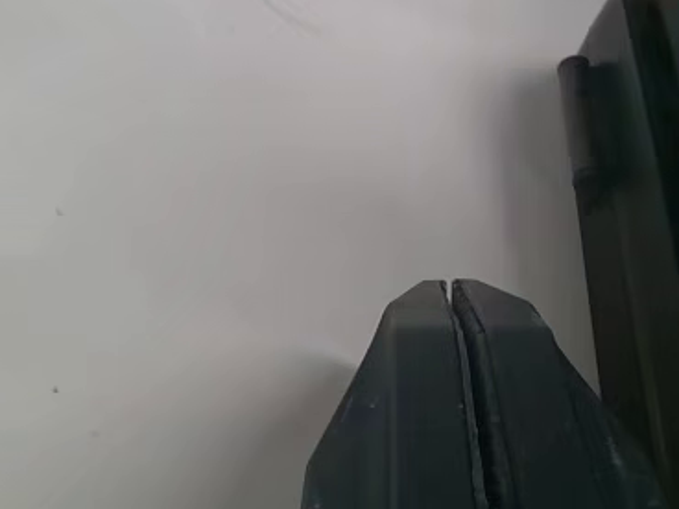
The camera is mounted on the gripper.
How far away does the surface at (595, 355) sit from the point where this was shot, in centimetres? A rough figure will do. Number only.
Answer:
11
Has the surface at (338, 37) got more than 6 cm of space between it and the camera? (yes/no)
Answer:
Yes.
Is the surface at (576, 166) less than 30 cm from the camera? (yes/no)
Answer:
Yes.
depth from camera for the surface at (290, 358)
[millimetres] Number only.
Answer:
107
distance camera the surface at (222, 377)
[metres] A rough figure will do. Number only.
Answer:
0.10
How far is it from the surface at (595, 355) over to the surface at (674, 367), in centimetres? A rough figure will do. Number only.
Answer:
2
